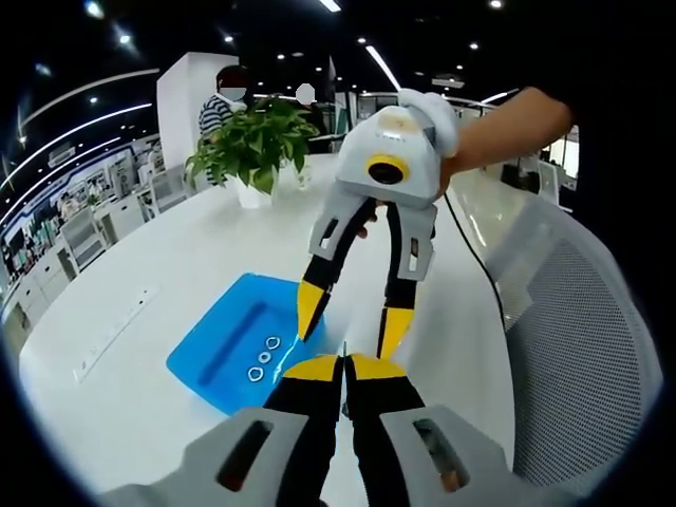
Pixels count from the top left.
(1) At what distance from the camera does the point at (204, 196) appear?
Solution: 0.892 m
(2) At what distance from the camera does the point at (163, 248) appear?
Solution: 0.472 m
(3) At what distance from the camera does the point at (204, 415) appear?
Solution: 0.155 m
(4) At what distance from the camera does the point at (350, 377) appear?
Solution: 0.086 m
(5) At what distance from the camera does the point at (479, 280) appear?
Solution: 0.323 m
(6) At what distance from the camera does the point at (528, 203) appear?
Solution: 0.279 m
